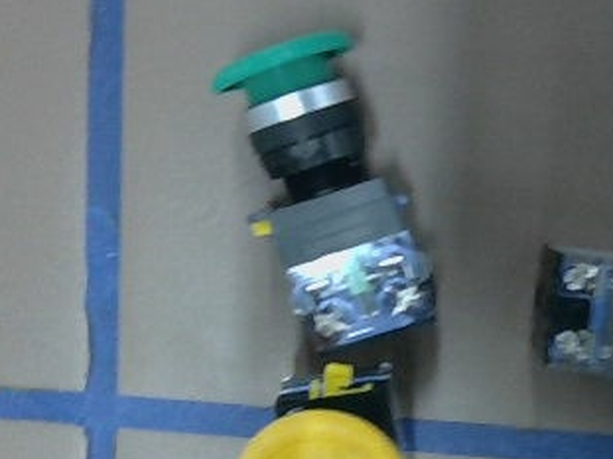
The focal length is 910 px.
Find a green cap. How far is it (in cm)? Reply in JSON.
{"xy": [296, 64], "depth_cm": 21.9}
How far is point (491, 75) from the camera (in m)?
0.251
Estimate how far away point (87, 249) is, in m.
0.259
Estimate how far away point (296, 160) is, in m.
0.226
